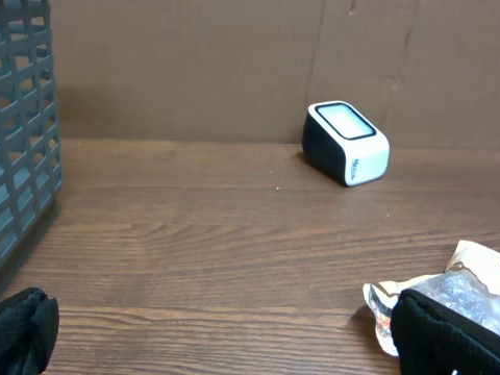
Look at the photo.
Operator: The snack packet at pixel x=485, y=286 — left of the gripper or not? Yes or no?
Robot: No
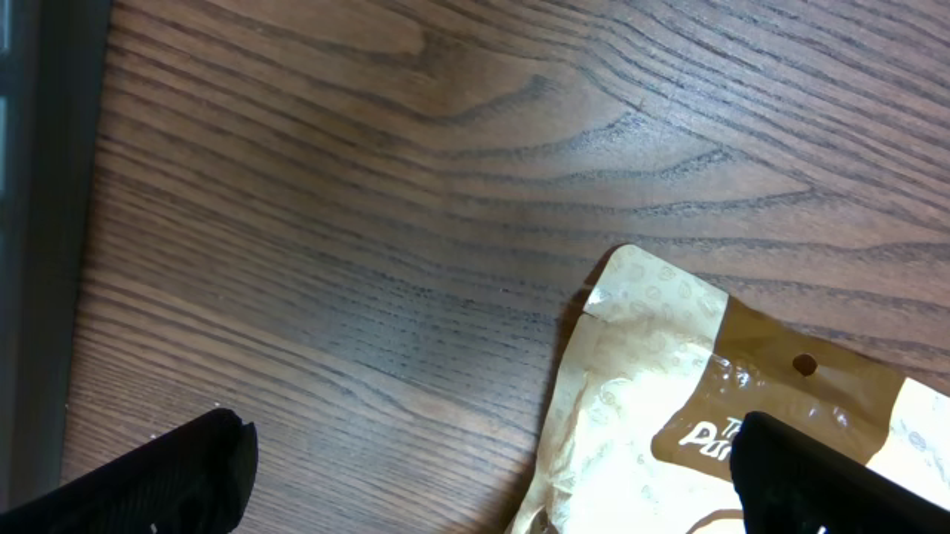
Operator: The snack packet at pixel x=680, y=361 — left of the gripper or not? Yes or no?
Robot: No
